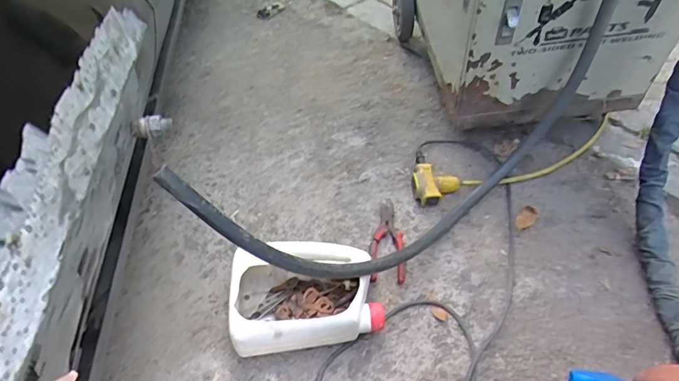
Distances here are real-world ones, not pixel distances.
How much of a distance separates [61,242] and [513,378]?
2.053ft

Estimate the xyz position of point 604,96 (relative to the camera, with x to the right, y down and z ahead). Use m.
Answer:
(0.506, -0.179, 0.867)

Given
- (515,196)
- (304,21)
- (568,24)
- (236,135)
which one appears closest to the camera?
(568,24)

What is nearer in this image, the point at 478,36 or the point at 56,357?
the point at 56,357

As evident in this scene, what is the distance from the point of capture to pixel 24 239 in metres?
0.305

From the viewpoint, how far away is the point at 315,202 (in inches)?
35.42

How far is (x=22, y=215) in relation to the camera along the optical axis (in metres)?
0.306

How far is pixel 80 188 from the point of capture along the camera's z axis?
370mm

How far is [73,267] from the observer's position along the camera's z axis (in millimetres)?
354

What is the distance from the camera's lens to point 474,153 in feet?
3.148

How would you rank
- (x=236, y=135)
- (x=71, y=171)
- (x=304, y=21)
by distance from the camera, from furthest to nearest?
(x=304, y=21) > (x=236, y=135) > (x=71, y=171)

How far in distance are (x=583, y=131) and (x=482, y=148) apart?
0.738 feet

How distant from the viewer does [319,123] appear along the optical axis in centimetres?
105.4

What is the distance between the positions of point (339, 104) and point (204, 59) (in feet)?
1.348

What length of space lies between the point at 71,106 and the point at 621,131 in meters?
1.035

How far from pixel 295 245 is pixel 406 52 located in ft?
2.301

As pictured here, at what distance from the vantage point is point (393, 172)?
945 mm

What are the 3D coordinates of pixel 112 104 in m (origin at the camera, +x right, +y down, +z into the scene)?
(-0.224, -0.084, 0.445)

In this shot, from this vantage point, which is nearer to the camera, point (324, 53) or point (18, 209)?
point (18, 209)

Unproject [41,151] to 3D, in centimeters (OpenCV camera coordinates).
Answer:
(-22.1, -2.9, 33.6)

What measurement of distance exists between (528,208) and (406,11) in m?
0.618

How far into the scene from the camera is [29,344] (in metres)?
0.289

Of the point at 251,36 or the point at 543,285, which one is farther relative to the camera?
the point at 251,36
